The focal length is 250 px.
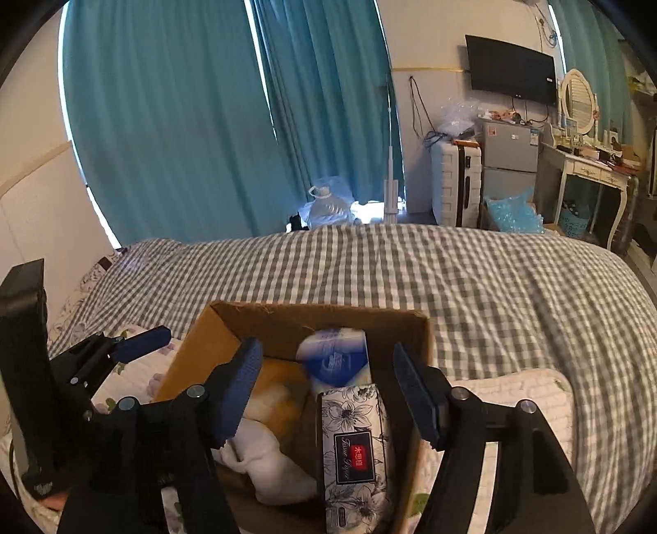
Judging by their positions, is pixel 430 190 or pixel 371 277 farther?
pixel 430 190

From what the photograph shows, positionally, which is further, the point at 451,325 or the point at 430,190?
the point at 430,190

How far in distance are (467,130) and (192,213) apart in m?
1.591

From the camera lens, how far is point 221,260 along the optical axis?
19.45 inches

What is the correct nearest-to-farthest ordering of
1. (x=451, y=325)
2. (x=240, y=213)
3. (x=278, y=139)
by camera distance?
(x=451, y=325) → (x=240, y=213) → (x=278, y=139)

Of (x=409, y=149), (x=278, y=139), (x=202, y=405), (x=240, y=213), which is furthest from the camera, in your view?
(x=278, y=139)

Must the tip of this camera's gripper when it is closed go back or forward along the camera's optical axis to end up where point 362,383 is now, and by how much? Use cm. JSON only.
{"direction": "forward", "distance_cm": 4.8}

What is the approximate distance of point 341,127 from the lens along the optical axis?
5.614 feet

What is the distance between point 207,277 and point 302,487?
408 millimetres

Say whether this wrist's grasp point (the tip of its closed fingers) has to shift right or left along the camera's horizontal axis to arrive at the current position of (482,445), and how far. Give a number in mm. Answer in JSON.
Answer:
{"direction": "right", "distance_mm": 42}

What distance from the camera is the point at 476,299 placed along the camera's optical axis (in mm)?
294

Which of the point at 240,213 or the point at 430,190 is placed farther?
the point at 430,190

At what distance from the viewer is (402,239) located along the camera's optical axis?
1.320ft

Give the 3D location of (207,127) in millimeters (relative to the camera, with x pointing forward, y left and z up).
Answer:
(1084, 648, 801)

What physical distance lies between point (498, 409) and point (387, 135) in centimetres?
199.0

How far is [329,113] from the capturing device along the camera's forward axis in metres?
1.650

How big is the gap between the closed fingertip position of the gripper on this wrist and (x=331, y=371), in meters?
0.069

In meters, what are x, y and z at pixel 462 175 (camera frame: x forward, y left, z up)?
(1.266, -0.798, 0.598)

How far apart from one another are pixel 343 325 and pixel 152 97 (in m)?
1.269

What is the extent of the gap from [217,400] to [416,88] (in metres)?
1.948

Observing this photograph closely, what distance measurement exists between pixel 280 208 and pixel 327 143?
64.6cm

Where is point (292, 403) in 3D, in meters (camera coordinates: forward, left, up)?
(0.252, 0.039, -0.141)

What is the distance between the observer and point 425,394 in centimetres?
7.5

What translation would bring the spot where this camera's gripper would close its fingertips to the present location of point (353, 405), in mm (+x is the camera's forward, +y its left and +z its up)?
(34, -18, -56)

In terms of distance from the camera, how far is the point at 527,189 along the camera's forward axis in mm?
1159

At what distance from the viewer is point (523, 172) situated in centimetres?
111.3

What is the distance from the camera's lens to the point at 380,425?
14.9cm
